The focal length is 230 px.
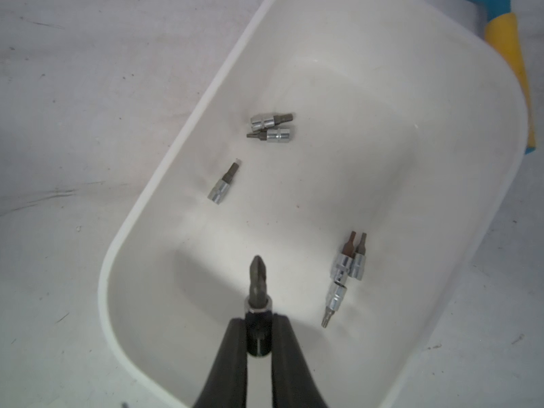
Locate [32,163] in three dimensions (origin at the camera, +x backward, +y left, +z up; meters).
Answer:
(-0.175, 0.199, 0.031)

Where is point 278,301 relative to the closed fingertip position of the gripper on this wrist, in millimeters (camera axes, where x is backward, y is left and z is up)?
(-87, -11, -23)

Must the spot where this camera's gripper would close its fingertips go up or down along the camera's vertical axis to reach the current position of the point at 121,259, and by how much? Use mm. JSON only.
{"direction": "up", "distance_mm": 21}

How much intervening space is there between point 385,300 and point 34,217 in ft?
0.900

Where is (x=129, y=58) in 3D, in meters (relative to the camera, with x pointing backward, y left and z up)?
(-0.185, 0.123, 0.116)

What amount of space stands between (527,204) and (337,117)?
17.2 centimetres

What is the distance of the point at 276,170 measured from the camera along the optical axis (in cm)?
18.6

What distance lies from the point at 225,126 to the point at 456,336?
0.783 ft

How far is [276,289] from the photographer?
18.3 cm

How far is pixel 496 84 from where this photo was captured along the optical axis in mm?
139

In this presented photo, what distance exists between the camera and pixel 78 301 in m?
0.174

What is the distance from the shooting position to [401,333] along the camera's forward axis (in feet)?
0.446

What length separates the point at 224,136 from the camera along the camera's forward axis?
6.64 inches

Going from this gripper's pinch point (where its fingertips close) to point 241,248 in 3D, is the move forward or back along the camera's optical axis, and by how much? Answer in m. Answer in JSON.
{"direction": "forward", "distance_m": 0.086}

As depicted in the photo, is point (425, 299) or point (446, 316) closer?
point (425, 299)

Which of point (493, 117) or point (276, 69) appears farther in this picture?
point (276, 69)

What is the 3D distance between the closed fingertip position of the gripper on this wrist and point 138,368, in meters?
0.070

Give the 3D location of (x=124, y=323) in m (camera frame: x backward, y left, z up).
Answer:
(-0.120, 0.080, -0.060)

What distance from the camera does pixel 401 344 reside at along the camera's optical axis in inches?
5.18

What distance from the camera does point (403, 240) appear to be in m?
0.174

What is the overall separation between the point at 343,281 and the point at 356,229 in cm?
4.0

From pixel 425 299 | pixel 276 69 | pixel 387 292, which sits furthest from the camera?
pixel 276 69

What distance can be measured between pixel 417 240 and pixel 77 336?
26.5 cm

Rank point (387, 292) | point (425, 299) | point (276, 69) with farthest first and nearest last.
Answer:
point (276, 69) > point (387, 292) > point (425, 299)

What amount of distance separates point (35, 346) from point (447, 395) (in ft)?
1.081

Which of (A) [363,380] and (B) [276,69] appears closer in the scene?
(A) [363,380]

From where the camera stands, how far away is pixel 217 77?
0.122 m
